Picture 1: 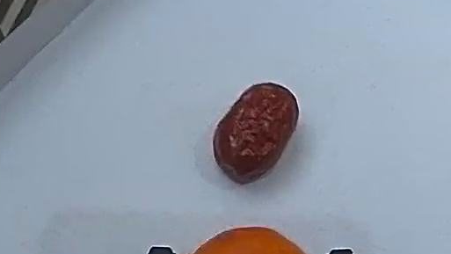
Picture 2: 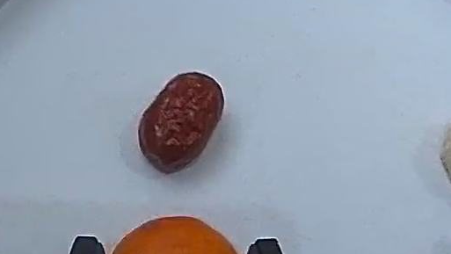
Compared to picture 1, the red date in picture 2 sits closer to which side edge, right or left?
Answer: left
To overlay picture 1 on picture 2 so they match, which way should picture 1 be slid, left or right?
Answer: left
